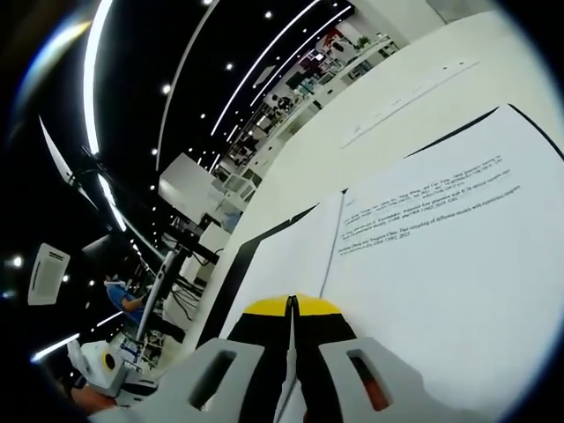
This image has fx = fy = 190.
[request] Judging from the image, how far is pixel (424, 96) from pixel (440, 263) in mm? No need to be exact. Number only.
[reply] 242
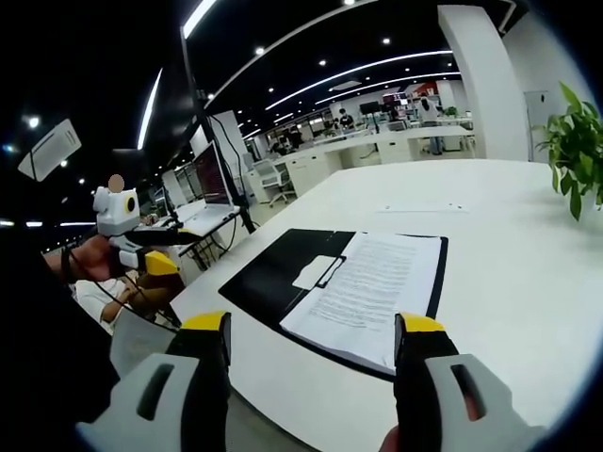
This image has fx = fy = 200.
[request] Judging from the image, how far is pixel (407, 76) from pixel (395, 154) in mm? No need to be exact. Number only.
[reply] 4951
